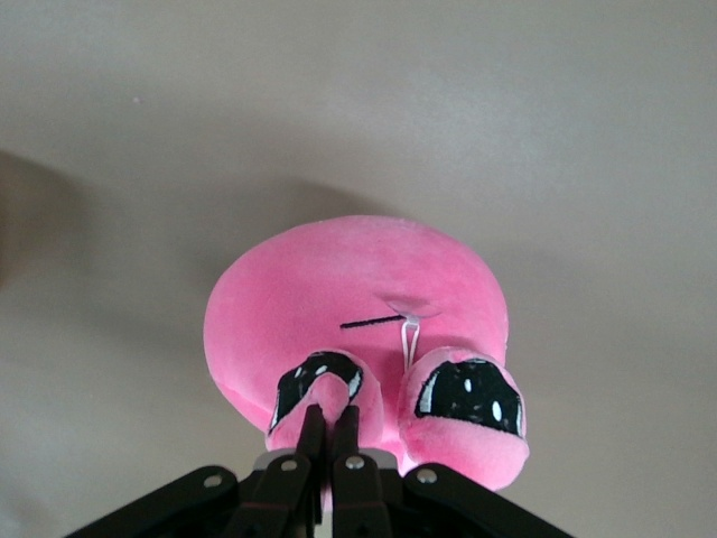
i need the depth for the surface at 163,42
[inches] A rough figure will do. 16
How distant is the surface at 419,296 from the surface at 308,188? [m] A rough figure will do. 0.27
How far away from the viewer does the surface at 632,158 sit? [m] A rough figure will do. 0.42
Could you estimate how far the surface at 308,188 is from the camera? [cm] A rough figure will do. 45
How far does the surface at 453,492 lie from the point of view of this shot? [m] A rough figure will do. 0.10
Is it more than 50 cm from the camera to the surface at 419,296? no
